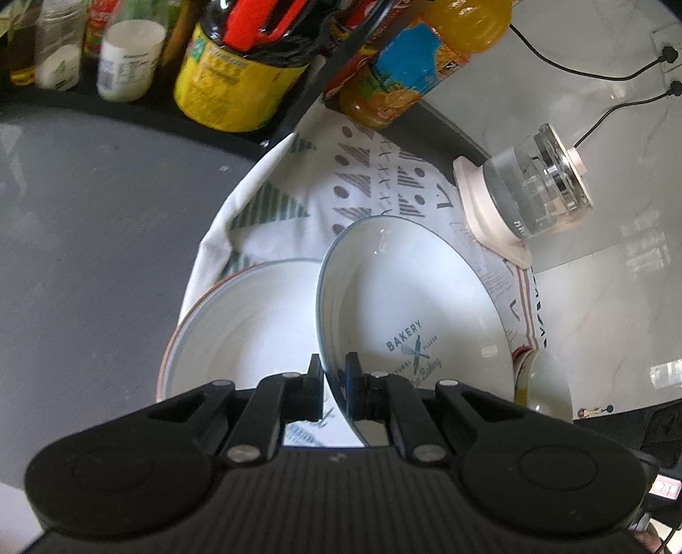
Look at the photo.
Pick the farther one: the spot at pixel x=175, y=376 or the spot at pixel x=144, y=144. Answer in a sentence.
Looking at the spot at pixel x=175, y=376 and the spot at pixel x=144, y=144, the one further back is the spot at pixel x=144, y=144.

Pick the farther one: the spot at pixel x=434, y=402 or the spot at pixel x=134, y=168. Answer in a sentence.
Looking at the spot at pixel x=434, y=402 and the spot at pixel x=134, y=168, the one further back is the spot at pixel x=134, y=168.

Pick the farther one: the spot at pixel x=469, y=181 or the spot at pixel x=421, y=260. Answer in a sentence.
Looking at the spot at pixel x=469, y=181 and the spot at pixel x=421, y=260, the one further back is the spot at pixel x=469, y=181.

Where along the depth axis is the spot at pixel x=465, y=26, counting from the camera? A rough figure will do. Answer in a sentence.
The z-distance from the camera to the spot at pixel x=465, y=26 is 229 mm.

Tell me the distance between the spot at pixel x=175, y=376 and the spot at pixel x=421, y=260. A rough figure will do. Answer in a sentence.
In the real scene, the spot at pixel x=175, y=376 and the spot at pixel x=421, y=260 are separated by 182 mm, point to point.

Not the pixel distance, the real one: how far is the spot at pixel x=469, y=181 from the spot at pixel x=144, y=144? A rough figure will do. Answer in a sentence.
The segment joining the spot at pixel x=469, y=181 and the spot at pixel x=144, y=144 has a length of 458 mm.

